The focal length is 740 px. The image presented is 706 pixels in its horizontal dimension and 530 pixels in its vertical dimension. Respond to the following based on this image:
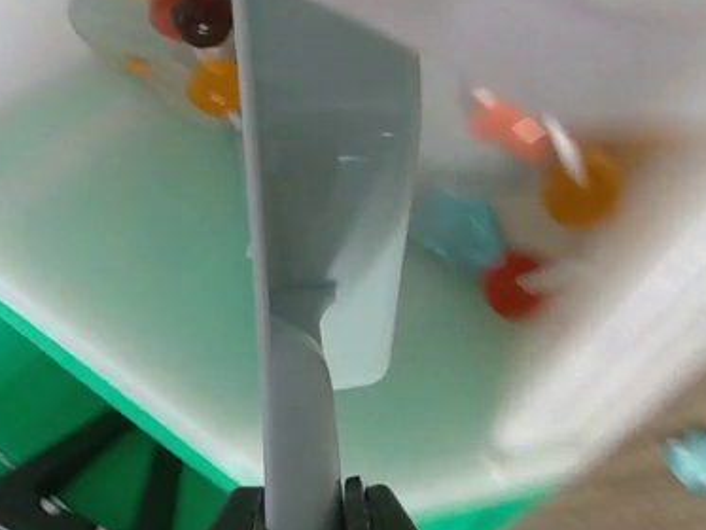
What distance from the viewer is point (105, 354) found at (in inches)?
6.00

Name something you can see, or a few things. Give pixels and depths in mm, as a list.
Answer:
- white bin (582,186): 159 mm
- pale scoop (332,186): 97 mm

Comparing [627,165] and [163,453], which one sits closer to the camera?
[627,165]

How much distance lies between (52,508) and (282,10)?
0.197 metres

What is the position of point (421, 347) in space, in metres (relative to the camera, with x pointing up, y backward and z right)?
(-0.019, -0.175, 0.016)

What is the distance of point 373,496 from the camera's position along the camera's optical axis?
86mm

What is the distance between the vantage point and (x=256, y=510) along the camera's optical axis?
8.2 centimetres

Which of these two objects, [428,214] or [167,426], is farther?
[428,214]

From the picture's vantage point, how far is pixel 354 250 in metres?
0.104

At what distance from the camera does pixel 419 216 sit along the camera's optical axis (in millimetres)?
192

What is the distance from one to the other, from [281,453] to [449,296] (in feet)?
0.367

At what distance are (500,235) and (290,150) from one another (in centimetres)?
10.1

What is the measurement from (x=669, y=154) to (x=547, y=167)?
26 millimetres

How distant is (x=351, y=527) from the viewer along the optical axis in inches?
3.19

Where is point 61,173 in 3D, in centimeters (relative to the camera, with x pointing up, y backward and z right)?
(2.3, -17.9, -7.3)

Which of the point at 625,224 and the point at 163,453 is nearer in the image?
the point at 625,224

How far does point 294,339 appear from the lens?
96 mm

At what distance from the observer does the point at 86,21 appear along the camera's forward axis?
200 mm
